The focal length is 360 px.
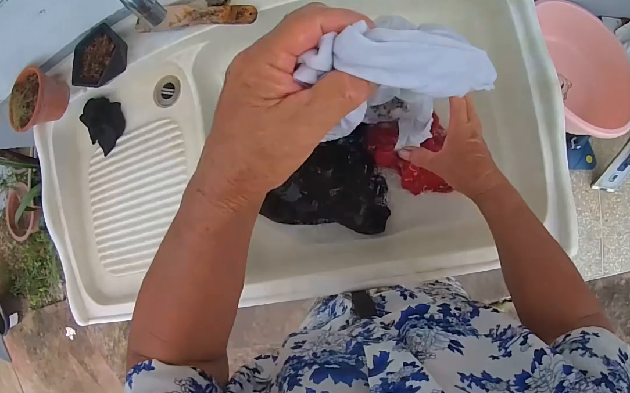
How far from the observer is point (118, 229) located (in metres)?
0.695

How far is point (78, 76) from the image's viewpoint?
0.551 meters

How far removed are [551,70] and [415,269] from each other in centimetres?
38.8

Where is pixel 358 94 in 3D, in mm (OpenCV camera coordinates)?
(20, -50, 169)

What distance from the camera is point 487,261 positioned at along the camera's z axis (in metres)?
0.510

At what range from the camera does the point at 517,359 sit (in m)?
0.243

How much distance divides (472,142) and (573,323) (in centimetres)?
23.3

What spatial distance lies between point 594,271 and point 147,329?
5.222 ft

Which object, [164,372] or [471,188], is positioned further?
[471,188]

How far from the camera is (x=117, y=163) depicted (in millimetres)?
697

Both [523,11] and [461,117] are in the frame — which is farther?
[523,11]

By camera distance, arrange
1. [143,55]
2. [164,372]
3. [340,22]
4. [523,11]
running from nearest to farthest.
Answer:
[340,22], [164,372], [523,11], [143,55]

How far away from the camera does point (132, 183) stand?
2.255 ft

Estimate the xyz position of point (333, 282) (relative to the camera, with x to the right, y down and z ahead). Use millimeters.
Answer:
(30, 139, 572)

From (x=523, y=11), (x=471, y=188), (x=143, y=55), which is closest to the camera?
(x=471, y=188)

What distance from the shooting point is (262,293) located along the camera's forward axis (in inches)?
22.23

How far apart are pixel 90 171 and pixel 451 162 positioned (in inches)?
29.45

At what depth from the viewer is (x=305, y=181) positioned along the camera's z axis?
2.071 feet

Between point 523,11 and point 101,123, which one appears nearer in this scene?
point 523,11

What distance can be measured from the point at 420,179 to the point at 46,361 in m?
2.825

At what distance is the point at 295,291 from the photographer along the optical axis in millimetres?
577

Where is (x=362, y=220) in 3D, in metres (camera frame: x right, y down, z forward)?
(0.090, 0.046, 0.676)

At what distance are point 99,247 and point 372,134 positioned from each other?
63.9cm
